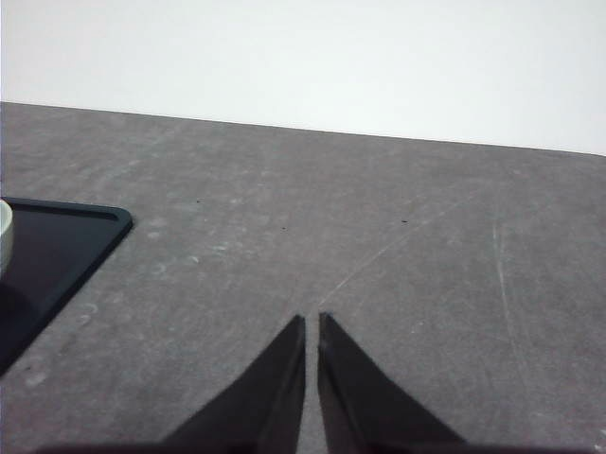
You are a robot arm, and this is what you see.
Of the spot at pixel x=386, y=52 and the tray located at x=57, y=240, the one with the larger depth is the spot at pixel x=386, y=52.
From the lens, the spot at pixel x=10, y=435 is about 0.226 m away.
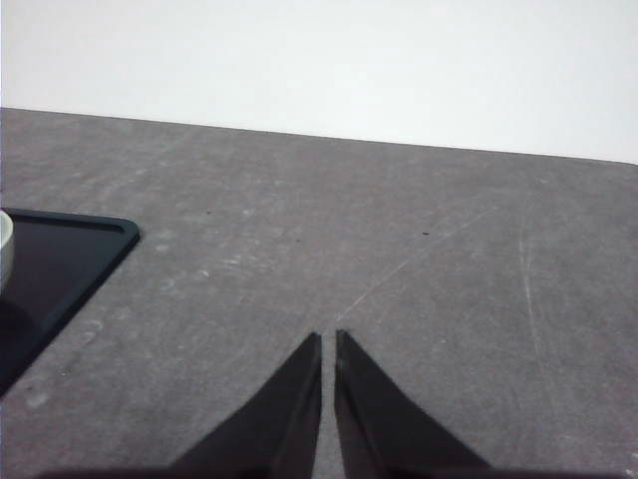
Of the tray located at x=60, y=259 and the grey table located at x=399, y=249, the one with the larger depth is the grey table.
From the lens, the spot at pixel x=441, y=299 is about 0.365 m away.
